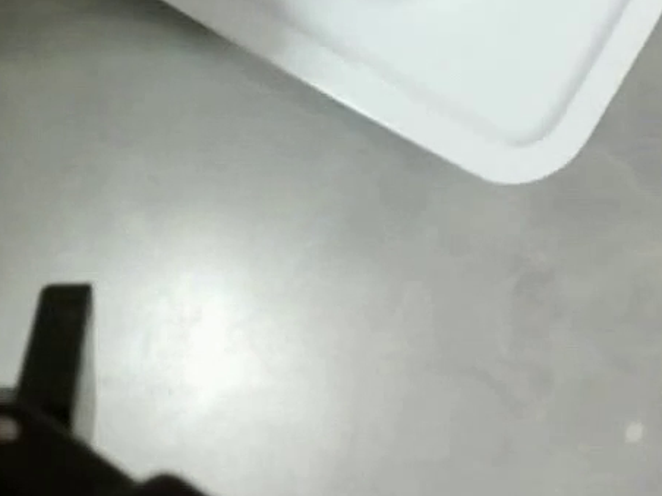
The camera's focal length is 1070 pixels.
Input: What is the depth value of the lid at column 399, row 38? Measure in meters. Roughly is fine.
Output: 0.31 m
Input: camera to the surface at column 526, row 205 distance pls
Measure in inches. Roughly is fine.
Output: 13 in
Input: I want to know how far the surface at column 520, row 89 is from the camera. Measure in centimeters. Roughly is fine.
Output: 33 cm
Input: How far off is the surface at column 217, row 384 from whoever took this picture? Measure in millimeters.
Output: 317 mm
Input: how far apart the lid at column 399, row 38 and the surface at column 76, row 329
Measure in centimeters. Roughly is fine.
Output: 20 cm
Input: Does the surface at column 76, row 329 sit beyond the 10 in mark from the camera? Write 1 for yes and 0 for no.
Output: 0
